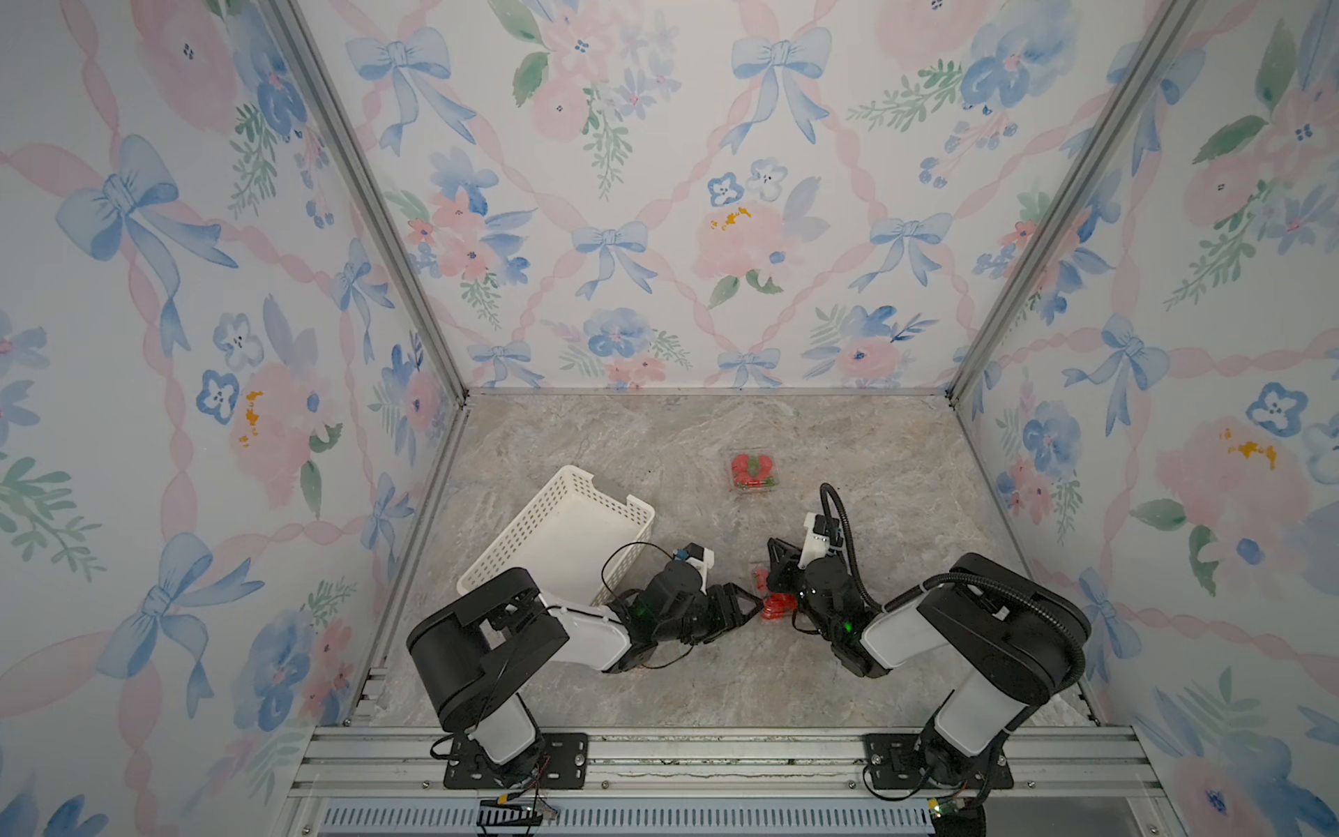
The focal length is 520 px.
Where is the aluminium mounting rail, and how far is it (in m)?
(655, 785), 0.748 m
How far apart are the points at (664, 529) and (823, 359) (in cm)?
55.1
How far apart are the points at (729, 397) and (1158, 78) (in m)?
0.85
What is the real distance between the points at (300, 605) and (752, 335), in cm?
94.5
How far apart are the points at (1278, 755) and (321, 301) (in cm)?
138.9
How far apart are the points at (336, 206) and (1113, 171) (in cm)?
124.9
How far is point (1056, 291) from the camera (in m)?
0.95
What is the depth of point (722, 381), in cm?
124.8
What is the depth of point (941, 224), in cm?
95.6
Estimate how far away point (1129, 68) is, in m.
0.76
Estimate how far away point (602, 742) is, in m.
0.79
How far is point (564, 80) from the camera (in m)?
0.79
